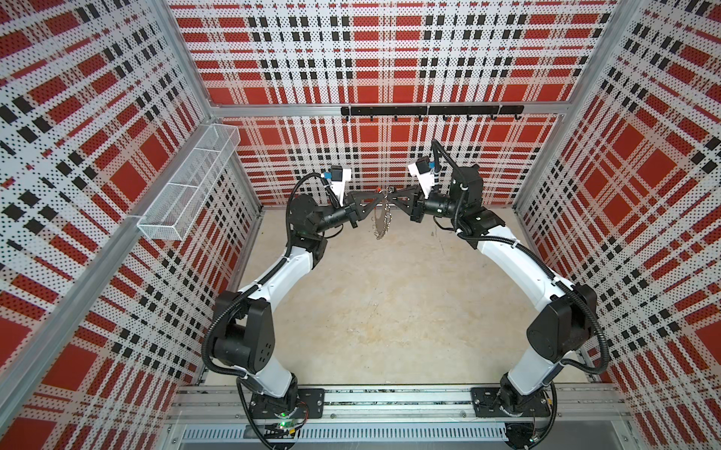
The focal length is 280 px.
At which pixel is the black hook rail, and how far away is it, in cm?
(494, 110), 91.0 cm
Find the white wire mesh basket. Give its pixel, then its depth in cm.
(171, 216), 69.8 cm
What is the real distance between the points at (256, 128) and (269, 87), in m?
0.165
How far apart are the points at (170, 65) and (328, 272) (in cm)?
78.4
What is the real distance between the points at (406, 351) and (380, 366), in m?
0.092
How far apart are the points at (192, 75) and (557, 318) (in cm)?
111.1
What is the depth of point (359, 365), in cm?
82.1
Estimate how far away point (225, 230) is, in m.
1.046
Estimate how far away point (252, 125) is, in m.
0.988
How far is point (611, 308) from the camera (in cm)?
78.2
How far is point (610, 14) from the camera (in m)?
0.743
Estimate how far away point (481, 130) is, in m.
1.016
